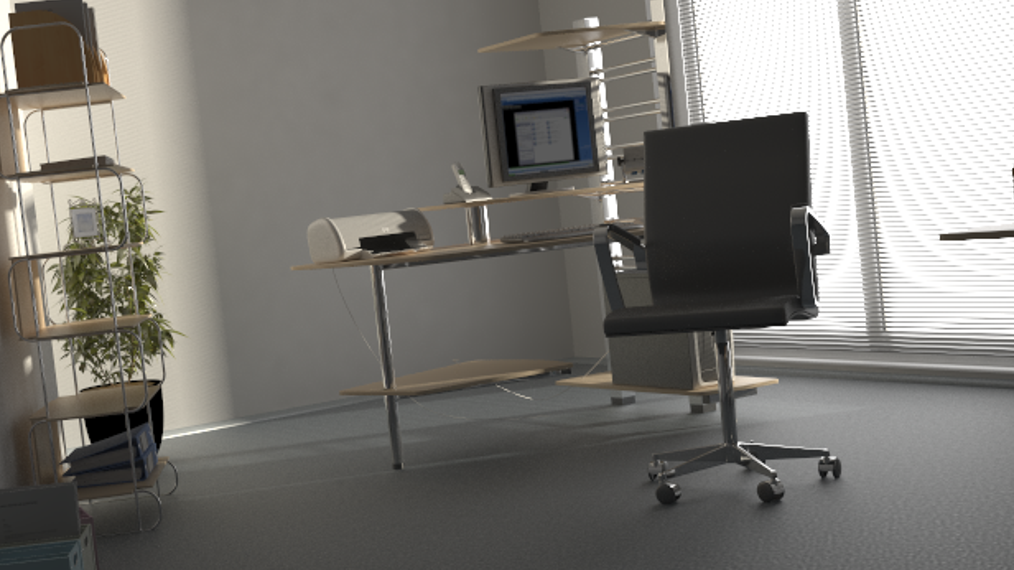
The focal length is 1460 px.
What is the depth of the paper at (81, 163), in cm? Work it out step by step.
Edges: (39, 168), (115, 160)
Physical size: about 25.2 cm
Size in pixels = sqrt((115 - 39)^2 + (168 - 160)^2) = 76 px
Depth = focal length * physical size / size in pixels = 1460 * 25.2 / 76 = 484.1 cm
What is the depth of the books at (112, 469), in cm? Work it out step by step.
Edges: (67, 473), (156, 458)
Physical size: about 29.4 cm
Size in pixels = sqrt((156 - 67)^2 + (473 - 458)^2) = 90 px
Depth = focal length * physical size / size in pixels = 1460 * 29.4 / 90 = 476.9 cm
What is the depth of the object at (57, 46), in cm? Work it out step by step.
Edges: (13, 61), (104, 62)
Physical size: about 28.9 cm
Size in pixels = sqrt((104 - 13)^2 + (62 - 61)^2) = 91 px
Depth = focal length * physical size / size in pixels = 1460 * 28.9 / 91 = 463.7 cm
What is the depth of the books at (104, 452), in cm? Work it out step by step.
Edges: (67, 474), (154, 440)
Physical size: about 30.5 cm
Size in pixels = sqrt((154 - 67)^2 + (474 - 440)^2) = 93 px
Depth = focal length * physical size / size in pixels = 1460 * 30.5 / 93 = 478.8 cm
